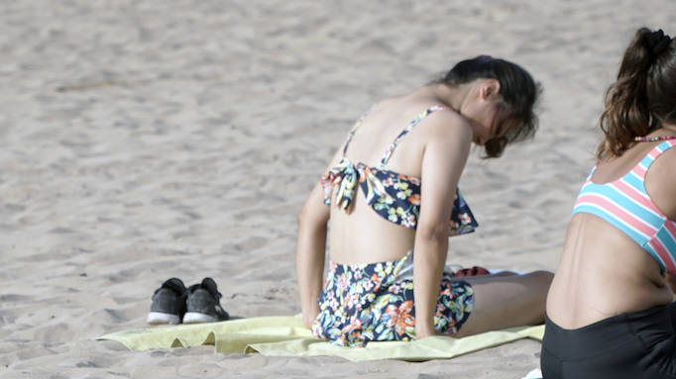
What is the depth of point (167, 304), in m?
14.469
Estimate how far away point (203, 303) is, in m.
14.398
